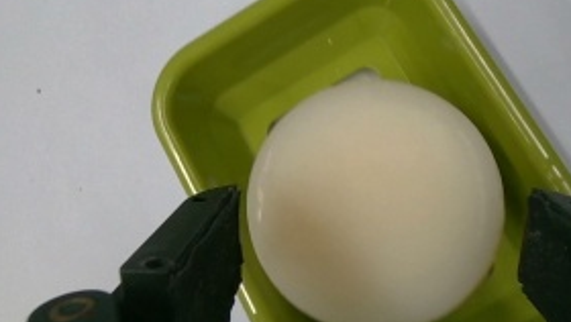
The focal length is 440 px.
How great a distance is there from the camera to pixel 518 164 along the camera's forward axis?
114 mm

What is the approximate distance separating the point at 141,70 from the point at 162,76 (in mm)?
52

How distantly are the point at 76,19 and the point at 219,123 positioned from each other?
9.0 centimetres

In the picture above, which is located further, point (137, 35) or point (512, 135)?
point (137, 35)

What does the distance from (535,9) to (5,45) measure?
21.1 cm

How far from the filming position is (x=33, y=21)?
202 millimetres

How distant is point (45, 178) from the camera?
0.614ft

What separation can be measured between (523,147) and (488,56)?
0.086 ft

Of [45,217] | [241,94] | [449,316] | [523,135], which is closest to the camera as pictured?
[523,135]

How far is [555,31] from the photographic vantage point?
0.465 ft

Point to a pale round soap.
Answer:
(376, 204)

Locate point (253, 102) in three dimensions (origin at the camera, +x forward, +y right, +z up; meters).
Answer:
(0.155, -0.010, 0.020)

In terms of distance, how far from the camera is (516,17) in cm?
14.6

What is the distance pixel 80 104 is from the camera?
0.618 ft

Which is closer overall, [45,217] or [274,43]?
[274,43]

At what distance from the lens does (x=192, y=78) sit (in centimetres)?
13.9

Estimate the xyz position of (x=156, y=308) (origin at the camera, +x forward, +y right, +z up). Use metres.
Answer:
(0.066, -0.019, -0.022)

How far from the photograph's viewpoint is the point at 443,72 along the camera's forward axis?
130 millimetres
